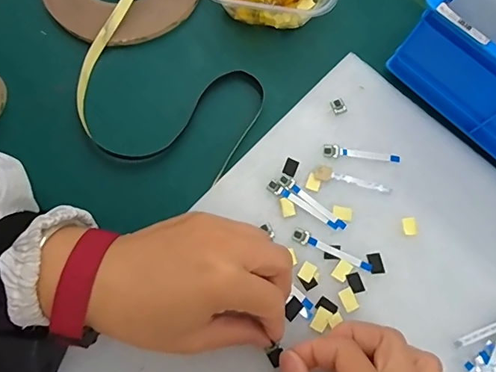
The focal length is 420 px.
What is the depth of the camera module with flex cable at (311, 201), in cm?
32.3
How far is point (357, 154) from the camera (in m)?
0.33
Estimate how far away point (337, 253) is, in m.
0.31
